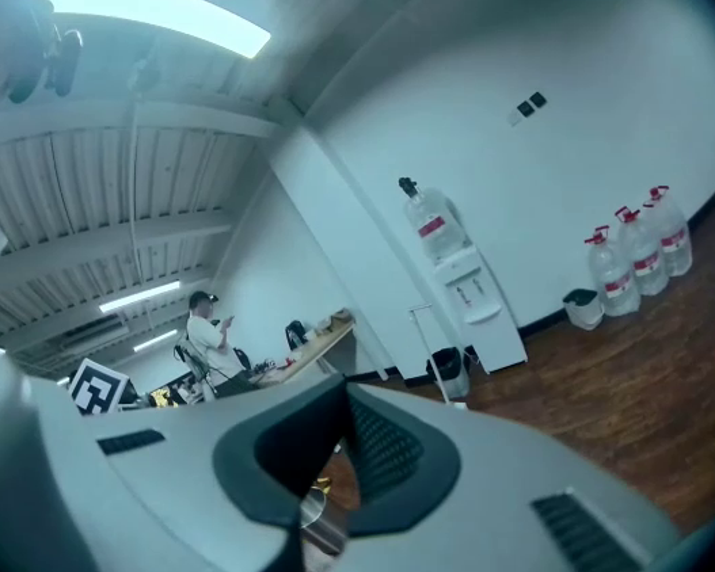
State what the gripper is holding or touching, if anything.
The gripper doesn't appear to be holding anything.
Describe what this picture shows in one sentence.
A tilted wide-angle view from a gripper shows a white-walled room with a wooden floor, a water dispenser, large water bottles, and a person in a cap standing near a table.
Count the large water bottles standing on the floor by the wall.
Three bottles
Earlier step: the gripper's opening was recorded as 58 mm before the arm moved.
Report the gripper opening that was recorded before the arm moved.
58 mm
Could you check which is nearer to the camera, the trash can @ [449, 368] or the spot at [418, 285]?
The trash can @ [449, 368].
